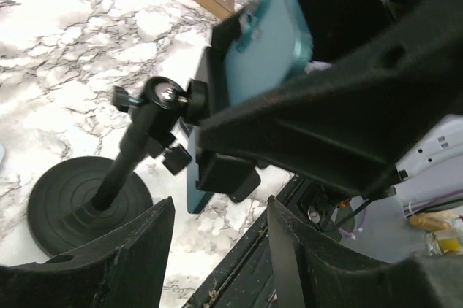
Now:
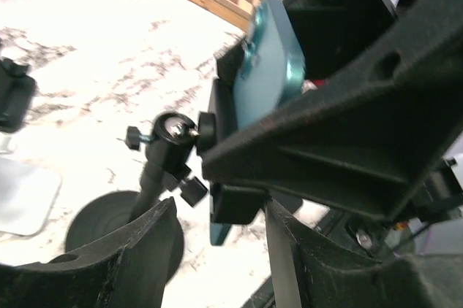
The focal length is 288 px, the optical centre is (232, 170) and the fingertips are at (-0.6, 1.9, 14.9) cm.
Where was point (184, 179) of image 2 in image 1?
[168, 147]
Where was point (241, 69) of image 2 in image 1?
[237, 42]
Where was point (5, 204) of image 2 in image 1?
out of view
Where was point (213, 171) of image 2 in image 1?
[209, 139]
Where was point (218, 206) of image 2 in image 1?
[206, 173]
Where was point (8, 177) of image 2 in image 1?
out of view
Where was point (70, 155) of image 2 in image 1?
[15, 123]
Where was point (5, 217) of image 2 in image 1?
out of view
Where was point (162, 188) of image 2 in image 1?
[144, 154]
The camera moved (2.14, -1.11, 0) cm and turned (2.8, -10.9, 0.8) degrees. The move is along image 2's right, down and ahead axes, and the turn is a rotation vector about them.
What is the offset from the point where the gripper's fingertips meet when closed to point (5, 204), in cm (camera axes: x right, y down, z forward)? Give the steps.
In image 1: out of view, so can't triangulate
Estimated depth ~ 25.3 cm
Right of the camera ~ -20.3 cm
Down from the camera ~ 3.1 cm
From the fingertips = (right, down, depth) - fingertips = (-20.3, 3.1, 25.3) - (-0.6, 1.9, 14.9) = (-19.7, 1.2, 10.4) cm
Between the fingers? no
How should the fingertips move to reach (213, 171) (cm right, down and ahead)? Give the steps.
In image 1: (209, 139)
Lens distortion: small
With the camera's turn undone = (209, 139) rotated by (-2.8, 10.9, -0.8) degrees = (264, 153)
Parallax in x = 264 - 213 = 51 px
Pixels from centre = 264 - 232 = 32 px
Depth = (focal length * move right - pixels from centre * move ahead) / parallax = (288 * 2.14 - 32 * 0) / 51 = (616.32 - 0) / 51 = 616.32 / 51 = 12.1 cm
Right of the camera = (x - centre x) * depth / focal length = (213 - 232) * 12.1 / 288 = -0.8 cm
Down from the camera = (y - centre y) * depth / focal length = (171 - 170) * 12.1 / 288 = 0.0 cm
From the fingertips = (right, down, depth) - fingertips = (-0.8, 0.0, 12.1) - (-0.6, 1.9, 14.9) = (-0.2, -1.9, -2.8) cm
Between the fingers? no
